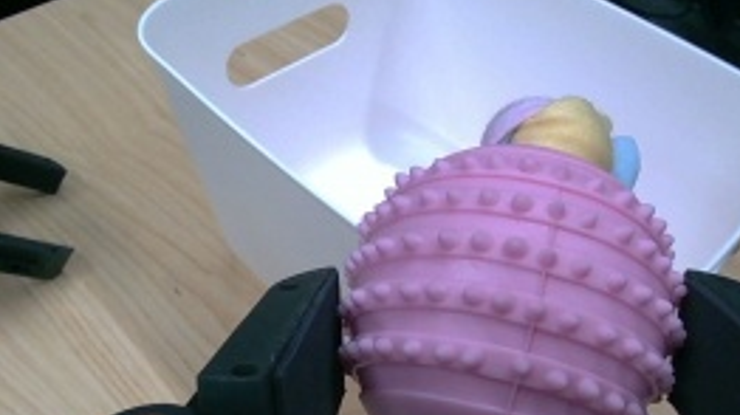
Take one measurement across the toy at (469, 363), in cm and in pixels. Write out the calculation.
Physical size: about 4.4 cm
Endpoints: (342, 355), (672, 378)
Size in the image = sqrt((672 - 342)^2 + (378 - 355)^2) = 331 px
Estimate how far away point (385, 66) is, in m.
0.402
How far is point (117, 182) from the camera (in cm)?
40.5
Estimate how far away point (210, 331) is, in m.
0.345
